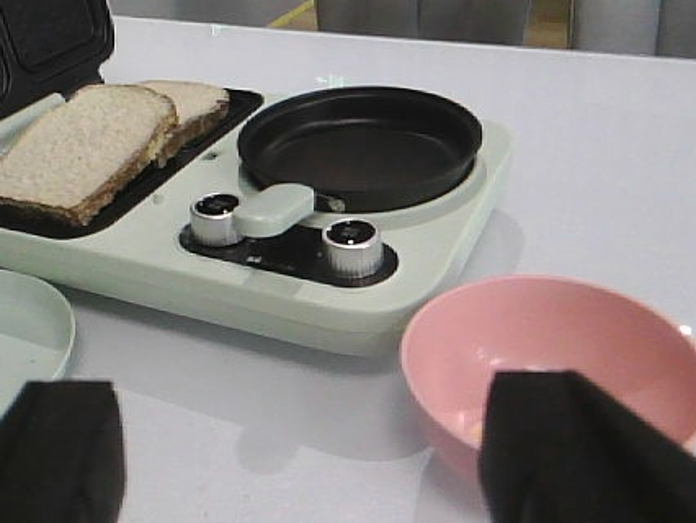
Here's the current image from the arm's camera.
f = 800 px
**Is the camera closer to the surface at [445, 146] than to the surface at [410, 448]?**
No.

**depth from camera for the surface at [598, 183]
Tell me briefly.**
About 63.1cm.

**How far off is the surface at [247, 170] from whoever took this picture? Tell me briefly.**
Maybe 53.7cm.

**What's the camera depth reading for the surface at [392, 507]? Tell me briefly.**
Roughly 38.1cm from the viewpoint.

